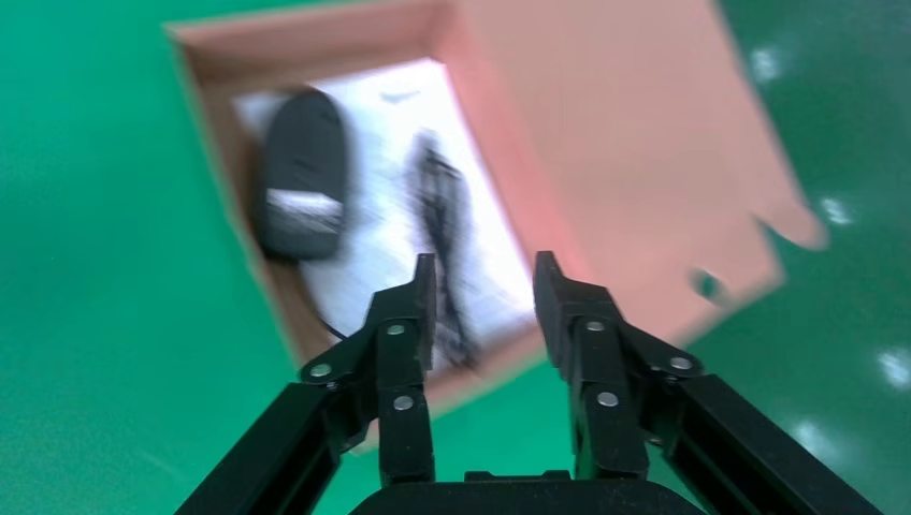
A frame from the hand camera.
Operator: Edge to edge, how wide is the mouse at (303,177) in centimeters? Tell me briefly.
Robot: Edge to edge, the mouse at (303,177) spans 5.4 cm.
Operator: Give me the longest visible dimension of the mouse at (303,177). In centimeters, please. Tell me briefly.
Robot: Tip to tip, the mouse at (303,177) measures about 11.0 cm.
